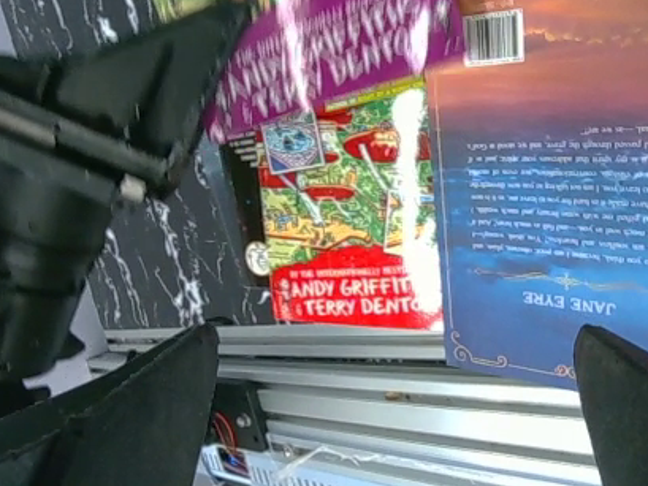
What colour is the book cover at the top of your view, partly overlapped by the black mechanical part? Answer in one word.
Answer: Purple
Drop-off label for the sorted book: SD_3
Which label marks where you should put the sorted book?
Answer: The sorted book should go to SD_3.
Straight-line distance, pixel (84, 43) to the blue-and-orange book at (588, 141)?
Answer: ~21.9 inches.
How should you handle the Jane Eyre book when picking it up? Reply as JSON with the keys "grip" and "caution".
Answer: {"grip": "hold it firmly across the closed covers", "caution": "avoid bending the cover or letting the pages fall open"}
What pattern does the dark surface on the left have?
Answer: White marble-like veins and specks
